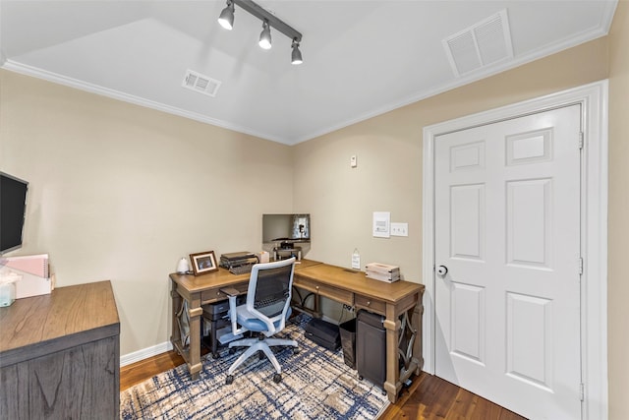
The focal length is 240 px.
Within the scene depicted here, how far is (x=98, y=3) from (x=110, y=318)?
181cm

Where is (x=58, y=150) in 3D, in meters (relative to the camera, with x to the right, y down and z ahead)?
(-2.00, -0.47, 1.87)

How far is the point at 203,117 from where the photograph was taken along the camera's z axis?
259 centimetres

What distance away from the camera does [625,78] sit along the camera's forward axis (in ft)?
3.62

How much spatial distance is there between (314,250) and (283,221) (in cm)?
56

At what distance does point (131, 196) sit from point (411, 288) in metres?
2.62

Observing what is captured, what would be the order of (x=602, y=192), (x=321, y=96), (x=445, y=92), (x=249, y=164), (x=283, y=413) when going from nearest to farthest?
(x=602, y=192)
(x=283, y=413)
(x=445, y=92)
(x=321, y=96)
(x=249, y=164)

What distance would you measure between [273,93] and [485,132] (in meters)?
1.89

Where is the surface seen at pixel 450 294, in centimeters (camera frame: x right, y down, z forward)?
(112, 70, 197)

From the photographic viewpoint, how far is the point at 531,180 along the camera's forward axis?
5.33 ft

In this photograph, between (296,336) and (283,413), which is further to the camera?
(296,336)

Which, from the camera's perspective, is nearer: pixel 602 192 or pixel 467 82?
pixel 602 192

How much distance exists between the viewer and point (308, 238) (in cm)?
313

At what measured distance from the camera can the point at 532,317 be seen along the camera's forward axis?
1623mm

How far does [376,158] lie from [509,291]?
1545 mm

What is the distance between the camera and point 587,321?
4.68 feet

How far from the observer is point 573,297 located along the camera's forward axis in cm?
148

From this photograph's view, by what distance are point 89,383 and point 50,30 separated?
2103 millimetres

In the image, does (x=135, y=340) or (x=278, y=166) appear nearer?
(x=135, y=340)

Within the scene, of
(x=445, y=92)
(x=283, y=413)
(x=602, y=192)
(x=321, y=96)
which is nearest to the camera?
(x=602, y=192)

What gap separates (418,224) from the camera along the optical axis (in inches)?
85.0

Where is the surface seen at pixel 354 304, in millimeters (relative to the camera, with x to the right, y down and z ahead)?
(335, 794, 2012)

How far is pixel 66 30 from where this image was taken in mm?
1562
